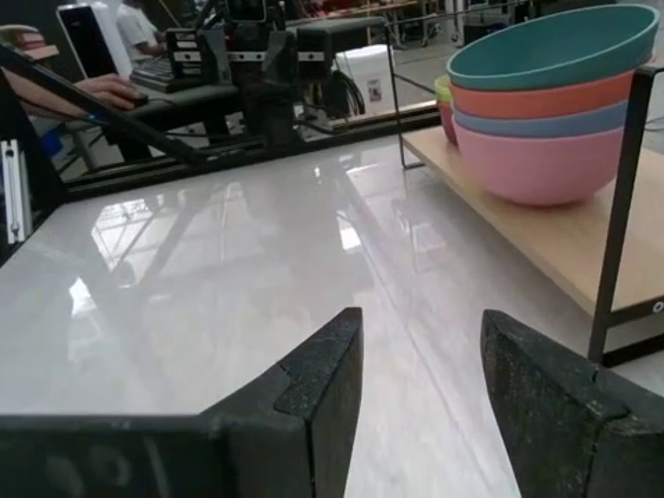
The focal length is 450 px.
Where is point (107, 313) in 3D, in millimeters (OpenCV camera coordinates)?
(-211, 61, 448)

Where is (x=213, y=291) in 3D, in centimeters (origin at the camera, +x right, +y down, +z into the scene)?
(-11.2, 4.1, 44.7)

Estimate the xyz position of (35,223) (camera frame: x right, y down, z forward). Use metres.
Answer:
(-0.424, -0.037, 0.692)

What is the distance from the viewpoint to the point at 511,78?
0.959ft

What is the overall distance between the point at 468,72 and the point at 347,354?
1.193 feet

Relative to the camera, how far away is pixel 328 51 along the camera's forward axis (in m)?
0.554

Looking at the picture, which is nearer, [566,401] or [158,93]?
[566,401]

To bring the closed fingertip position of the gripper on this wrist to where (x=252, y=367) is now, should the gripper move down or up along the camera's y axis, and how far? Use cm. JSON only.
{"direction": "down", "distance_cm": 7.0}

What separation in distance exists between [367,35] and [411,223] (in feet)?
2.972

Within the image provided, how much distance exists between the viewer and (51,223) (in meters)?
0.682

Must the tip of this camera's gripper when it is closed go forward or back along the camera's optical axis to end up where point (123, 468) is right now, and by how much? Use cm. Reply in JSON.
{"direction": "back", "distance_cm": 7.0}

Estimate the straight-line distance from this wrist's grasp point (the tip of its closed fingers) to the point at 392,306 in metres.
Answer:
0.271

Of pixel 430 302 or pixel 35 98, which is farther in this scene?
pixel 35 98

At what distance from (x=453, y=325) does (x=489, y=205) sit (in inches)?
4.89

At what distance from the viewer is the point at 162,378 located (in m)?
0.354

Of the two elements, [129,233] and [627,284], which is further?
[129,233]

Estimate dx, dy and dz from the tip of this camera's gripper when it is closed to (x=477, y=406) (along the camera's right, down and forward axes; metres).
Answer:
(0.069, 0.080, 0.166)

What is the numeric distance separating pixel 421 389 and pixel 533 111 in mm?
205

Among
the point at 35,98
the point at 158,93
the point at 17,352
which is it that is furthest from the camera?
the point at 158,93

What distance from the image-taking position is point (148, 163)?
30.60 inches

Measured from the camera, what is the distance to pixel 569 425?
2.40 inches

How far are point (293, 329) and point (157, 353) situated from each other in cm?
11.3

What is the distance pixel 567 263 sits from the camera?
0.298m

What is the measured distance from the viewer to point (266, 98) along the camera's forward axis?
27.94 inches

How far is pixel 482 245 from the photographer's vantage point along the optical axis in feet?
1.406

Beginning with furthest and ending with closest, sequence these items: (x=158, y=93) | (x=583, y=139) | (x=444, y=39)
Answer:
(x=444, y=39)
(x=158, y=93)
(x=583, y=139)

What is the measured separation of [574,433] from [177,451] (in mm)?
53
